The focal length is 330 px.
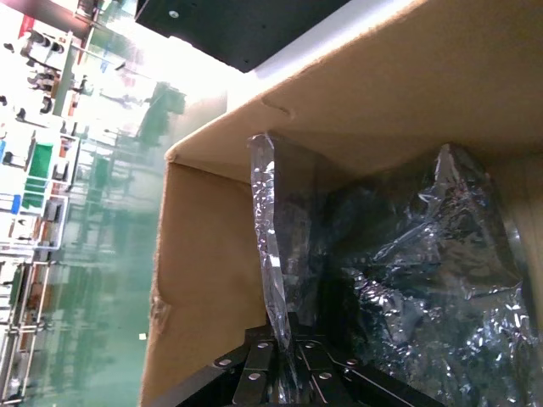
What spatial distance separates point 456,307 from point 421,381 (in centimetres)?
5.2

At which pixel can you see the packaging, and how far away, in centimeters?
(424, 281), 21.1 centimeters

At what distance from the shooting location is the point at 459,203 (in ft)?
0.627

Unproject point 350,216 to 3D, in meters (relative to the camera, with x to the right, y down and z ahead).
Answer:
(0.067, 0.012, 0.272)

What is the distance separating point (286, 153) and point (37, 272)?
658.0 cm

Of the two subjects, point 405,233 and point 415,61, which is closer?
point 415,61

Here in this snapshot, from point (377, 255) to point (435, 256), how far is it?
0.139 ft

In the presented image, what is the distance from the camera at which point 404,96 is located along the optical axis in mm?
155

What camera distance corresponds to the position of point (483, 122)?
0.173 m

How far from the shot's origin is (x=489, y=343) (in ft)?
0.599

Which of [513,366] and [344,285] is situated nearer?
[513,366]

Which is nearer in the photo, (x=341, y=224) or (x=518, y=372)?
(x=518, y=372)

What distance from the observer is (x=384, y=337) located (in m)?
0.225

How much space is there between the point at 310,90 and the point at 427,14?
5.8 cm

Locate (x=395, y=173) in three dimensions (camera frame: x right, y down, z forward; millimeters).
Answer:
(92, -21, 242)

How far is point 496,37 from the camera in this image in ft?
0.385

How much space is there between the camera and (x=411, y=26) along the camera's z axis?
0.115 metres

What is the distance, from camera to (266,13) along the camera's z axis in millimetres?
378
